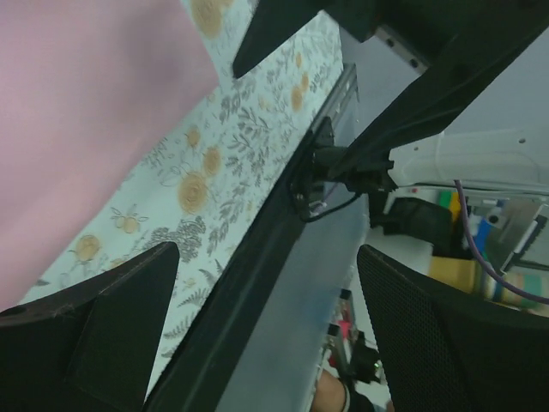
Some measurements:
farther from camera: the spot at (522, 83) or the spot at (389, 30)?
the spot at (522, 83)
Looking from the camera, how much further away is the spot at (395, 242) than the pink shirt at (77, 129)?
259.1 cm
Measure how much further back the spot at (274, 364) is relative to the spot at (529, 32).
45.1 cm
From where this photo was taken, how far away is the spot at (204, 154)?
33.8 cm
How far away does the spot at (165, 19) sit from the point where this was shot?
27.2 cm
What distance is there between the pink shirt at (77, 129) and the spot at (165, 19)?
12.2 cm
